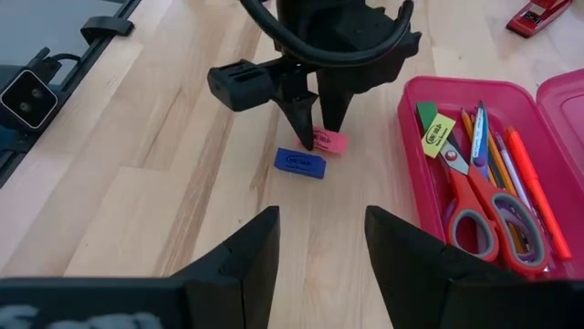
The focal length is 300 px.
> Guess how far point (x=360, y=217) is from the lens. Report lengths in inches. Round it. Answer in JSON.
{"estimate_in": 11}
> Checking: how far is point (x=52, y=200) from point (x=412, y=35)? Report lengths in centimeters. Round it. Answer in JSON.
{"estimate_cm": 32}
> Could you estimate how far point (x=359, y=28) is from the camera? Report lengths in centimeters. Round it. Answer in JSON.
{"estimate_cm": 20}
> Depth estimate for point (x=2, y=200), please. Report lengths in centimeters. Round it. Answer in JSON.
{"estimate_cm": 26}
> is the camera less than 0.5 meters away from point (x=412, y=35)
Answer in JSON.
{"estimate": true}
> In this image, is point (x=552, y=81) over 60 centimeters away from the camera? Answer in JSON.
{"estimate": false}
